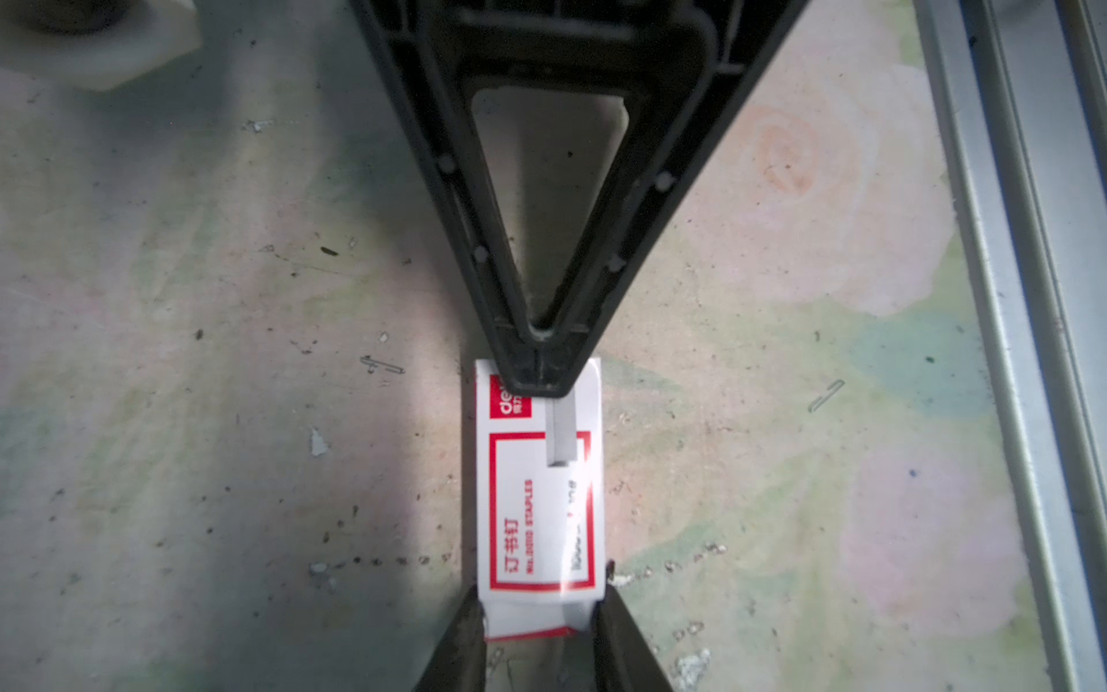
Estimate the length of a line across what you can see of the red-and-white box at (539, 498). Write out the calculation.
Real span ~ 2.9 cm
Edges: (477, 500), (603, 497)
Span in pixels = sqrt((603 - 477)**2 + (500 - 497)**2) = 126 px
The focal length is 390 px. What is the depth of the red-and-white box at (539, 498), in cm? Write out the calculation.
Distance = focal length * real span / span in pixels = 390 * 2.9 / 126 = 9.0 cm
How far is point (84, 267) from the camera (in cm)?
11.0
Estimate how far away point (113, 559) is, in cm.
10.0
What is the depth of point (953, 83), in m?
0.118
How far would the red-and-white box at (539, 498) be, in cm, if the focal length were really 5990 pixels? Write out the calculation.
Distance = focal length * real span / span in pixels = 5990 * 2.9 / 126 = 137.9 cm
